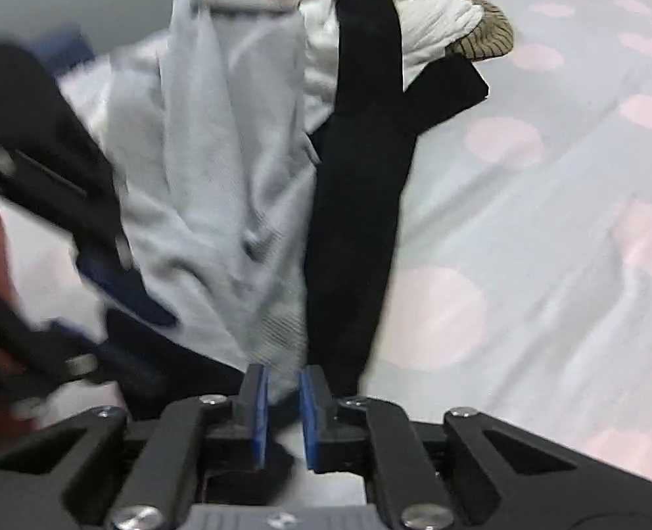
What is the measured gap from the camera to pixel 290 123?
397 millimetres

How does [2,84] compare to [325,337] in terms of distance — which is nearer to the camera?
[2,84]

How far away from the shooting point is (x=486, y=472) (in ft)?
0.226

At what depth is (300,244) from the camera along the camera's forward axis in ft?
1.039

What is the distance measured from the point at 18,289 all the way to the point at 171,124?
0.191 meters

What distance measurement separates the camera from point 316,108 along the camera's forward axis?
17.07 inches

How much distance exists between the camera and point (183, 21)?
0.466m

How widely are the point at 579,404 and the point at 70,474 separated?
0.229 metres

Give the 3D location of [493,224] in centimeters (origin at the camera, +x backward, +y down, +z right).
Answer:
(-30.9, -2.6, 10.9)

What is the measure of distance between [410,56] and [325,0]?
115mm

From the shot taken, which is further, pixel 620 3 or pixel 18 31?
pixel 18 31

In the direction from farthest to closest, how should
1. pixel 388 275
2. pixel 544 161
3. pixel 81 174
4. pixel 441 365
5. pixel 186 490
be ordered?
pixel 544 161 → pixel 388 275 → pixel 441 365 → pixel 81 174 → pixel 186 490

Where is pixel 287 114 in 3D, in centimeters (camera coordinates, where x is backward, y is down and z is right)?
(-40.4, -12.6, -3.1)

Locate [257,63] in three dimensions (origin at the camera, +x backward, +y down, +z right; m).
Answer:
(-0.421, -0.182, -0.060)

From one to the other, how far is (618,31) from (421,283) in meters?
0.503

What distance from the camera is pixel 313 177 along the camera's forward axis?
344 millimetres

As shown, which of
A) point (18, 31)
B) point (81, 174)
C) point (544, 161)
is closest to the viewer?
point (81, 174)

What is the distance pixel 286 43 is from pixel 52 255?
0.282 m

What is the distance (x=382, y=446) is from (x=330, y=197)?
0.265 metres

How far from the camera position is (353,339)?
0.270 metres

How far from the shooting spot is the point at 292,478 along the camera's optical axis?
0.209m

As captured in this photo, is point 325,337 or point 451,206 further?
point 451,206

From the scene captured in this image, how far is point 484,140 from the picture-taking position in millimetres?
373
